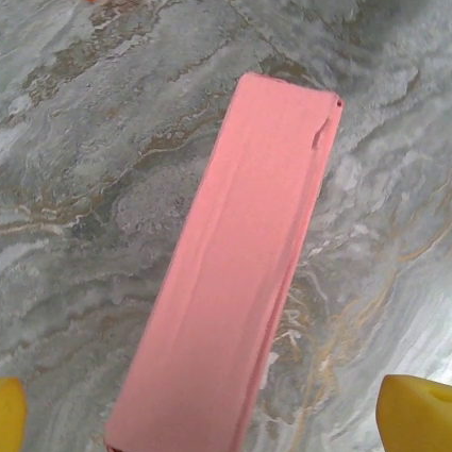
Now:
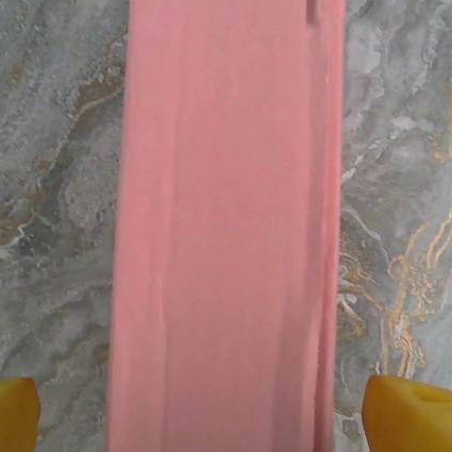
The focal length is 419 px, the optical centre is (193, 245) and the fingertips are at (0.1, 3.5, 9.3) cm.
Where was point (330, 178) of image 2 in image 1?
[303, 222]
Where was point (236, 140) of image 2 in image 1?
[265, 190]
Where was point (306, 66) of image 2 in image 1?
[308, 166]
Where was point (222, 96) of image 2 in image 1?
[264, 167]
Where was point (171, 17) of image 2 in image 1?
[250, 122]
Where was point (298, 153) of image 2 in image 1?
[294, 205]
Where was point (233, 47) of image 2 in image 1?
[274, 146]
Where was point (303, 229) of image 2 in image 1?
[287, 241]
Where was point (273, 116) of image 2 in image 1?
[286, 184]
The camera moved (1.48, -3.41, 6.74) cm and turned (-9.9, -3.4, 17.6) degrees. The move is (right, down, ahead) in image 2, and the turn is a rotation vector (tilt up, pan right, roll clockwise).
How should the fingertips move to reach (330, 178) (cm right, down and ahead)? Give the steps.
Same point in image 1: (303, 222)
Lens distortion: small
Without the rotation = (303, 222) rotated by (9.9, 3.4, -17.6) degrees = (310, 110)
Disparity in y = 110 − 178 = -68 px
Pixels from centre = 110 − 245 = -135 px
Depth = (focal length × move down − pixels from centre × move ahead) ÷ disparity = (419 × (-3.41) − (-135) × 6.74) ÷ (-68) = (-1428.79 − (-909.9)) ÷ (-68) = -518.89 ÷ (-68) = 7.6 cm
Right of the camera = (x − centre x) × depth ÷ focal length = (330 − 193) × 7.6 ÷ 419 = 2.5 cm
Down from the camera = (y − centre y) × depth ÷ focal length = (178 − 245) × 7.6 ÷ 419 = -1.2 cm
From the fingertips = (right, down, depth) − fingertips = (2.5, -1.2, 7.6) − (0.1, 3.5, 9.3) = (2.4, -4.7, -1.7) cm
Would closing now pinch that exact spot? no
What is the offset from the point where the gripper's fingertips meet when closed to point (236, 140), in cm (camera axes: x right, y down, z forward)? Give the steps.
Same point in image 1: (265, 190)
Lens distortion: small
Without the rotation = (265, 190) rotated by (9.9, 3.4, -17.6) degrees = (262, 89)
Disparity in y = 89 − 140 = -51 px
Pixels from centre = 89 − 245 = -156 px
Depth = (focal length × move down − pixels from centre × move ahead) ÷ disparity = (419 × (-3.41) − (-156) × 6.74) ÷ (-51) = (-1428.79 − (-1051.44)) ÷ (-51) = -377.35 ÷ (-51) = 7.4 cm
Right of the camera = (x − centre x) × depth ÷ focal length = (236 − 193) × 7.4 ÷ 419 = 0.8 cm
Down from the camera = (y − centre y) × depth ÷ focal length = (140 − 245) × 7.4 ÷ 419 = -1.9 cm
From the fingertips = (right, down, depth) − fingertips = (0.8, -1.9, 7.4) − (0.1, 3.5, 9.3) = (0.7, -5.4, -1.9) cm
Would closing now pinch that exact spot? no
